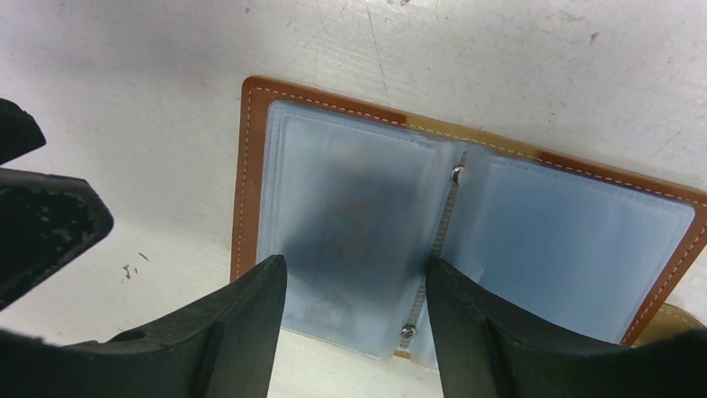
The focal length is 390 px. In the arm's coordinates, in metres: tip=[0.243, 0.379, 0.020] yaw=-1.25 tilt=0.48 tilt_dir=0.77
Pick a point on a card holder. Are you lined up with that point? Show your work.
Card holder: pixel (559, 238)
Spot straight below the gripper: (356, 258)
Gap right in the image ≈ 0.071 m
Gap up in the image ≈ 0.017 m
Image right, in the arm's axes = (cos(yaw), sin(yaw)) = (cos(-1.25), sin(-1.25)) = (0.315, -0.949)
Image up, in the arm's axes = (-sin(yaw), cos(yaw)) = (0.949, 0.315)
Move = gap right * image right + gap up * image up = 0.071 * (0.315, -0.949) + 0.017 * (0.949, 0.315) = (0.038, -0.062) m
Goal = tip + move = (0.243, 0.379) + (0.038, -0.062) = (0.281, 0.317) m
Length of the move = sqrt(0.038^2 + (-0.062)^2) = 0.073 m
Lined up (within 0.02 m)? 0.073 >= 0.02, so no
